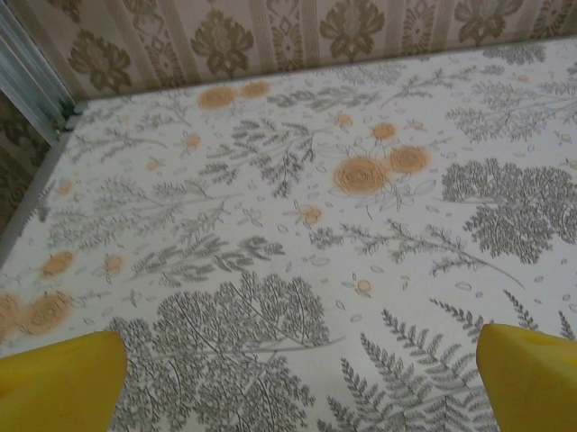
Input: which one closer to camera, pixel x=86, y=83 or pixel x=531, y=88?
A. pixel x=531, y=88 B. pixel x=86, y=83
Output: A
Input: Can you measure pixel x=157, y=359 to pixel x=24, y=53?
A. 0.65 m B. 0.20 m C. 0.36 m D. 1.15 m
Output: C
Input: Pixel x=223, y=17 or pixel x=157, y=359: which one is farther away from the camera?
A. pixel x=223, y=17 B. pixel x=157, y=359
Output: A
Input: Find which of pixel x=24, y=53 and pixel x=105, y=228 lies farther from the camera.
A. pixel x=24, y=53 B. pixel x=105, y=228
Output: A
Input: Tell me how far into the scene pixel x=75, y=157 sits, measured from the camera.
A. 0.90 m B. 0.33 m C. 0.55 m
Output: B
